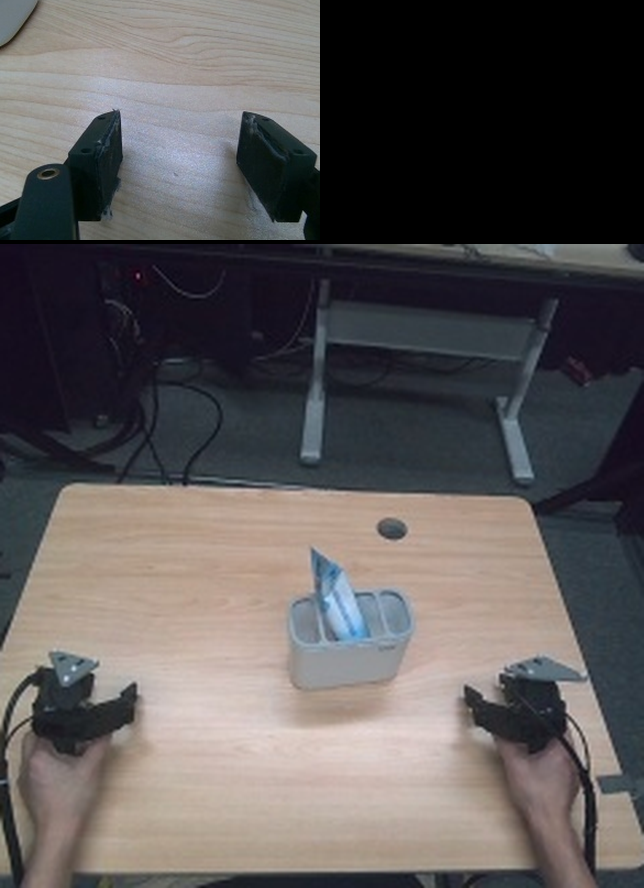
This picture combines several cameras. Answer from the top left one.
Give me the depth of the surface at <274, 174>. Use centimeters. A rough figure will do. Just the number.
7
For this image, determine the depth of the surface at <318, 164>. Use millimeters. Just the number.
107
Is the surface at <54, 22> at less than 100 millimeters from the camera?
No
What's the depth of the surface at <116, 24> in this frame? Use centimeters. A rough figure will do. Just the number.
15
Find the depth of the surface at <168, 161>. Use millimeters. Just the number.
107
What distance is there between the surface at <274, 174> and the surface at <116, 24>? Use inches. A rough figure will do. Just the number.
5
